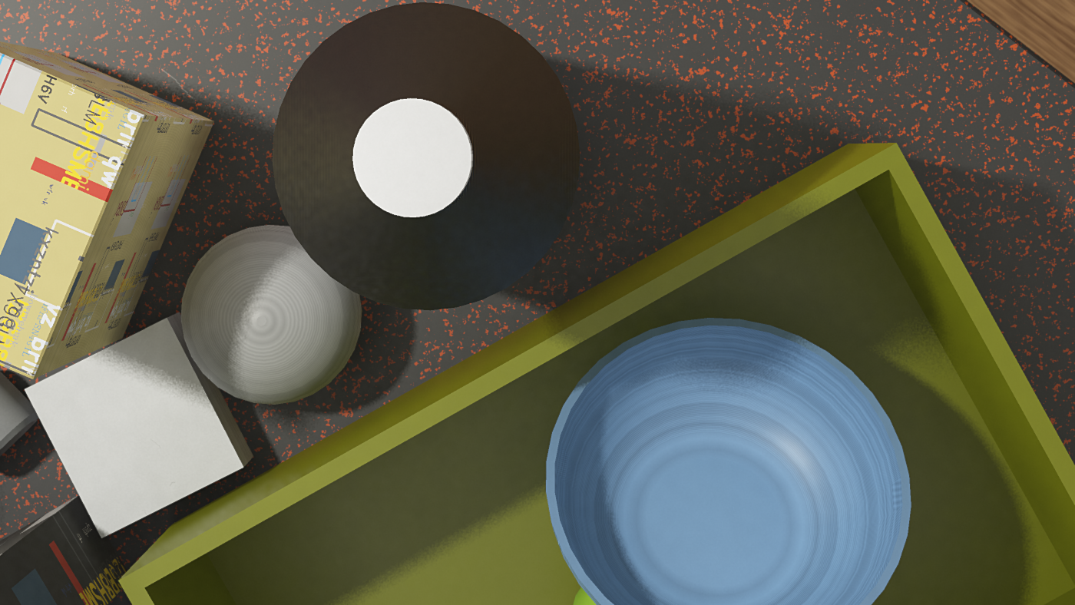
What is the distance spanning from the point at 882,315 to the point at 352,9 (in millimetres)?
235

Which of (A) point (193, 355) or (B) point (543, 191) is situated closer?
(B) point (543, 191)

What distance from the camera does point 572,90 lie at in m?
0.903

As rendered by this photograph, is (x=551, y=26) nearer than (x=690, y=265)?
No

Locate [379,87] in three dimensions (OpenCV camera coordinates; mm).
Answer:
(-42, -58, 629)

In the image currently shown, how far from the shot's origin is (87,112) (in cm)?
73.9

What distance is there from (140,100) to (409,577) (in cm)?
22.0

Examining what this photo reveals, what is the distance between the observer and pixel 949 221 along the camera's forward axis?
907 mm

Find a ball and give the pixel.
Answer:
[268, 318]

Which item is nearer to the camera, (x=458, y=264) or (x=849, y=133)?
(x=458, y=264)

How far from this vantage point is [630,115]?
90.4 centimetres

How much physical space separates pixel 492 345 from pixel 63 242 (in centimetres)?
21.1

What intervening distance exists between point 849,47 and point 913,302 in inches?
3.98

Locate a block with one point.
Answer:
(139, 426)

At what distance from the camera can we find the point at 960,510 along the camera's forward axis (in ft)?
2.990

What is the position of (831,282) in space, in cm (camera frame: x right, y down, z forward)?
(11.3, -0.8, 90.5)

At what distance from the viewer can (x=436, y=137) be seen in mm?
594

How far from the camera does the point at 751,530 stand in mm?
849

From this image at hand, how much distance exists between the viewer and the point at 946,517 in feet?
2.991
